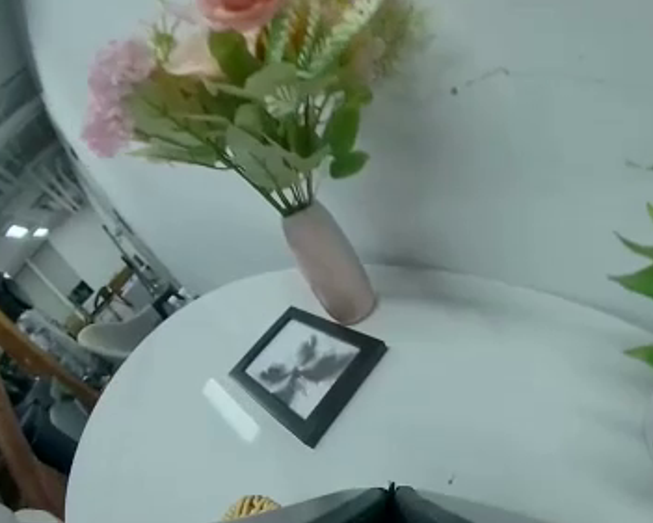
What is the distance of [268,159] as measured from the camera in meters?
0.211

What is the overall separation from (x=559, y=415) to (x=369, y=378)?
16.1 cm

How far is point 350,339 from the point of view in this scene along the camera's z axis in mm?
270

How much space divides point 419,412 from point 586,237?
19.3 centimetres

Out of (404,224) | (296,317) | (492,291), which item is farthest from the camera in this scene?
(296,317)

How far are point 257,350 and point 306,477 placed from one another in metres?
0.169

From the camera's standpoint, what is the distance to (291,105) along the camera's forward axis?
171 mm

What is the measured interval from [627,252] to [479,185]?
0.129m

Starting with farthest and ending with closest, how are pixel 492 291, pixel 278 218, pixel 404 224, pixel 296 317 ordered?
pixel 278 218, pixel 296 317, pixel 404 224, pixel 492 291

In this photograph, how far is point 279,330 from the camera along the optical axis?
0.340m

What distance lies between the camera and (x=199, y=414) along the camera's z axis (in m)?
0.305

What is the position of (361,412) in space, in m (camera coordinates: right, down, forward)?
(0.026, 0.124, 0.210)

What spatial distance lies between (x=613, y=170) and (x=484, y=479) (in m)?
0.226

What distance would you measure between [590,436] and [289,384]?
0.859 ft

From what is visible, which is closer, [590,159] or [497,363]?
[590,159]

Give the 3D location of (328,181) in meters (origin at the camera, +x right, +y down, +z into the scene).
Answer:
(0.001, -0.093, 0.343)

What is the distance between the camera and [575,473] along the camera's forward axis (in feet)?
0.314

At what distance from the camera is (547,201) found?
17.9 centimetres

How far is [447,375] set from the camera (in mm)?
201

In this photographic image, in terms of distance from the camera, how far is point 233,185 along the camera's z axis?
515 mm

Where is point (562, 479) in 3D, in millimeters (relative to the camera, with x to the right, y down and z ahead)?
(143, 126, 98)

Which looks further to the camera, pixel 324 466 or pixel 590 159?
pixel 324 466

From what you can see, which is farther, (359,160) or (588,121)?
(359,160)
